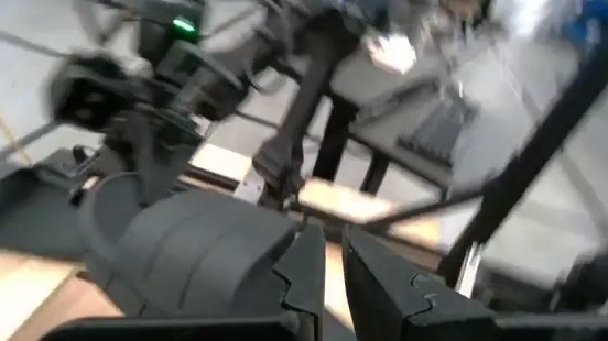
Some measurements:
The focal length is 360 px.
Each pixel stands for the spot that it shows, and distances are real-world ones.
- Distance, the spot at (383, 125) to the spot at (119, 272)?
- 87.1 centimetres
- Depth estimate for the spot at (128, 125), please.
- 27.8 centimetres
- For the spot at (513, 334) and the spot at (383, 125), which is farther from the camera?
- the spot at (383, 125)
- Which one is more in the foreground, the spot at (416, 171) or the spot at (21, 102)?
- the spot at (416, 171)
